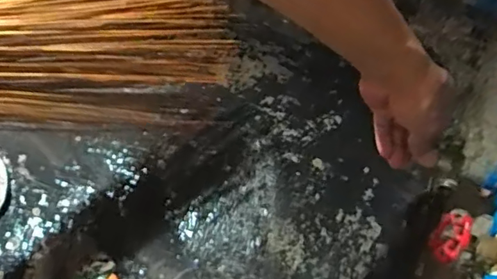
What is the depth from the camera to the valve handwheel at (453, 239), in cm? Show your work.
Edge pixels: (467, 211), (437, 260)
Actual span parallel to the image plane ≈ 5.2 cm
Apparent span = sqrt((467 - 437)^2 + (260 - 211)^2) = 57 px
Focal length ≈ 510 px
Depth = focal length * actual span / apparent span = 510 * 5.2 / 57 = 46.5 cm
